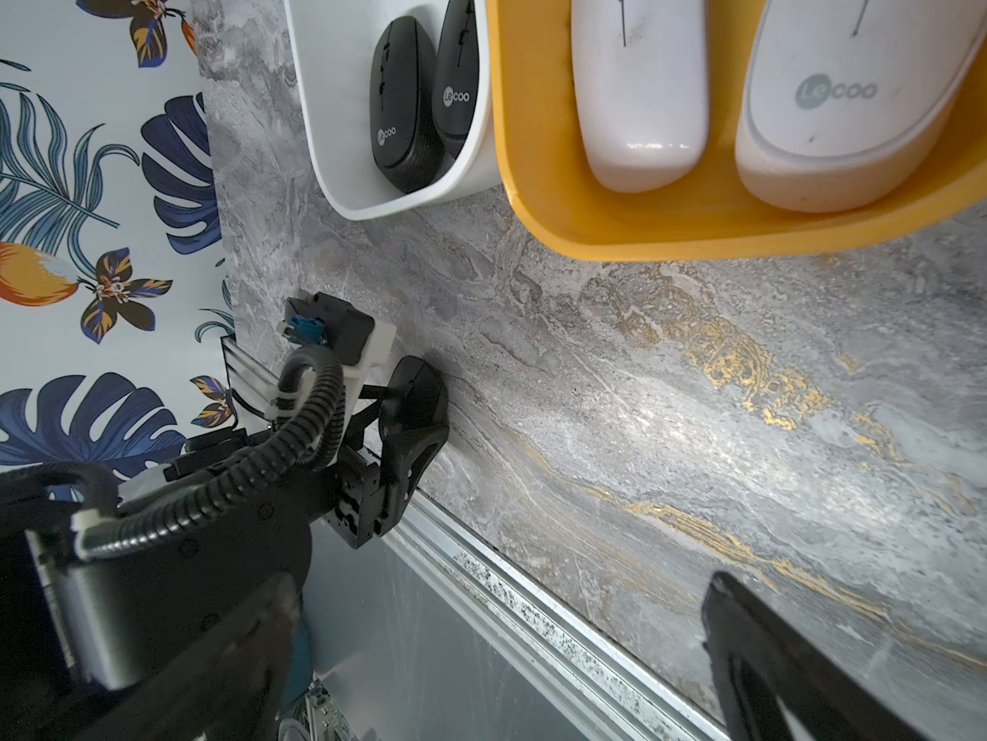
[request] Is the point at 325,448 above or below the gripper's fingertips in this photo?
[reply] Above.
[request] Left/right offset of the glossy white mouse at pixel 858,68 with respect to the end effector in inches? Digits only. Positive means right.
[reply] +4.0
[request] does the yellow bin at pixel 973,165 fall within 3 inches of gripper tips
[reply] No.
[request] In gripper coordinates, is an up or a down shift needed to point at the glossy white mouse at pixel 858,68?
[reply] up
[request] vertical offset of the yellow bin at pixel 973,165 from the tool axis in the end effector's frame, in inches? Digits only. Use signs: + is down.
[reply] -3.3
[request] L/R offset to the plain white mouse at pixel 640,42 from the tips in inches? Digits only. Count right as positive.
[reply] +2.0
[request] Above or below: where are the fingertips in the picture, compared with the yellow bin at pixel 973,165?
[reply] Below.
